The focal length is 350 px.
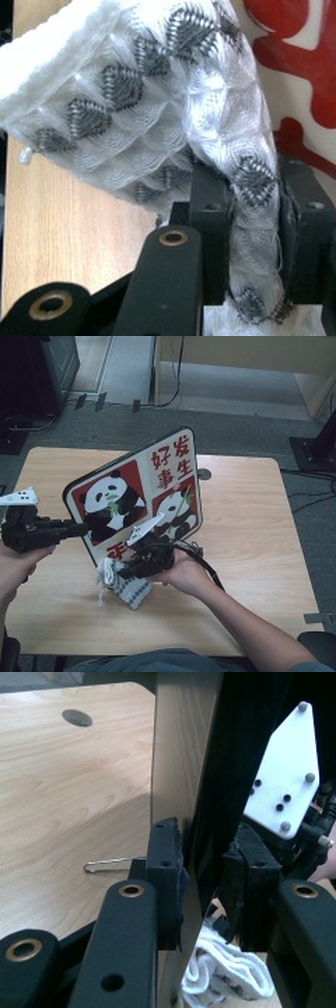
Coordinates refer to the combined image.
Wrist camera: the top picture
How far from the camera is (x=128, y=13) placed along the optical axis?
0.250ft

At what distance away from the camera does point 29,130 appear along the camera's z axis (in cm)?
10.5

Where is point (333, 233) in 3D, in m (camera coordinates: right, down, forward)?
(0.035, 0.014, 0.068)

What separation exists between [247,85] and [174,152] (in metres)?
0.029

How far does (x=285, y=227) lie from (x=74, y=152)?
67 millimetres

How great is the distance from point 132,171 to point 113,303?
0.128 ft

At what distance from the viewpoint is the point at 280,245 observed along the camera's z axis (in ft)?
0.279

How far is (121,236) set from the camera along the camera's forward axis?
19.0 cm

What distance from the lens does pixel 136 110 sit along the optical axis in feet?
0.289

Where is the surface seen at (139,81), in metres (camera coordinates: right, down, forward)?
(-0.006, -0.020, 0.084)

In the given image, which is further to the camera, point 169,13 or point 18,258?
point 18,258

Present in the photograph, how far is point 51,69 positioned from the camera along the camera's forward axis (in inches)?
3.25

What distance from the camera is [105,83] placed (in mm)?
83

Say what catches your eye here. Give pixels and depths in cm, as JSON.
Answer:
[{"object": "white cloth", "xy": [145, 86], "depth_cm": 8.5}]

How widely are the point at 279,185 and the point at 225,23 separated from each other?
41mm

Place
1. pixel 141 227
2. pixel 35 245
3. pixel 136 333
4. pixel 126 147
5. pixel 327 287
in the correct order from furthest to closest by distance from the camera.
pixel 35 245
pixel 141 227
pixel 126 147
pixel 327 287
pixel 136 333

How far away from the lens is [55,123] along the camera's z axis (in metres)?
0.102

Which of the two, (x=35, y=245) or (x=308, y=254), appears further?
(x=35, y=245)
